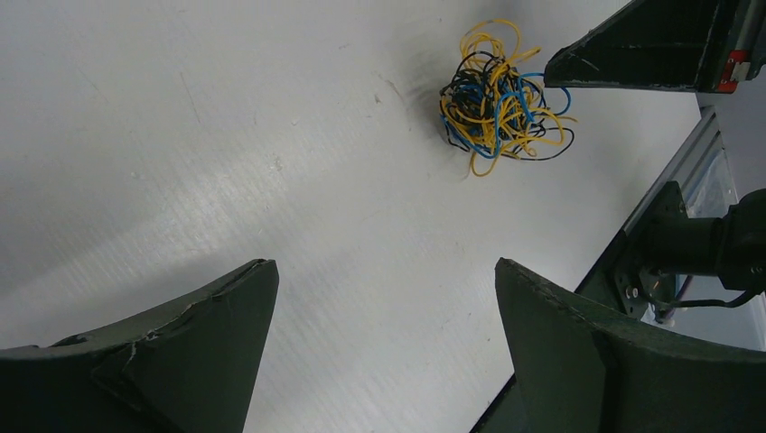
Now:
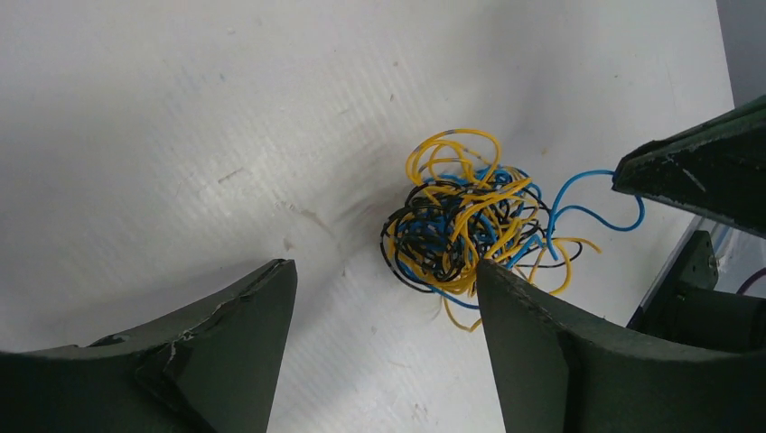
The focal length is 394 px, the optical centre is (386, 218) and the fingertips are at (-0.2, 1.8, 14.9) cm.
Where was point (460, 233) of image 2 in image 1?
[492, 86]
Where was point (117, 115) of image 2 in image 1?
out of view
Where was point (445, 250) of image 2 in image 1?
[482, 98]
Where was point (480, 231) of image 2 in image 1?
[505, 84]
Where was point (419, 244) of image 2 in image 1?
[465, 96]
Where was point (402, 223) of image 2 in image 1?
[455, 86]
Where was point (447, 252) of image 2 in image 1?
[484, 99]
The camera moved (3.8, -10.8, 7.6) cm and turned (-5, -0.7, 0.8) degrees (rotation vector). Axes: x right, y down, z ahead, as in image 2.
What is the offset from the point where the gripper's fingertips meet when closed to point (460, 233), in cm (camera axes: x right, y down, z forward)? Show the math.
Match in image 1: (492, 86)
Lens distortion: small
Without the rotation = (492, 86) rotated by (5, 0.7, -0.8) degrees = (499, 44)
Shift in y = 44 − 233 = -189 px
Pixels from centre = 44 − 218 = -174 px
Depth = (focal length × move down − pixels from centre × move ahead) / shift = (394 × (-10.8) − (-174) × 7.6) / (-189) = (-4255.2 − (-1322.4)) / (-189) = -2932.8 / (-189) = 15.5 cm
Right of the camera = (x − centre x) × depth / focal length = (460 − 386) × 15.5 / 394 = 2.9 cm
Down from the camera = (y − centre y) × depth / focal length = (233 − 218) × 15.5 / 394 = 0.6 cm
From the fingertips = (right, down, depth) − fingertips = (2.9, 0.6, 15.5) − (-0.2, 1.8, 14.9) = (3.1, -1.2, 0.6) cm
Is that point where the fingertips would close? maybe
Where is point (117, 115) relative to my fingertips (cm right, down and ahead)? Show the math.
Match in image 1: out of view, so can't triangulate
Estimated depth ≈ 13.3 cm
Right of the camera = (x − centre x) × depth / focal length = (117 − 386) × 13.3 / 394 = -9.1 cm
Down from the camera = (y − centre y) × depth / focal length = (115 − 218) × 13.3 / 394 = -3.5 cm
From the fingertips = (right, down, depth) − fingertips = (-9.1, -3.5, 13.3) − (-0.2, 1.8, 14.9) = (-8.9, -5.3, -1.6) cm
Is that point where the fingertips would close? no
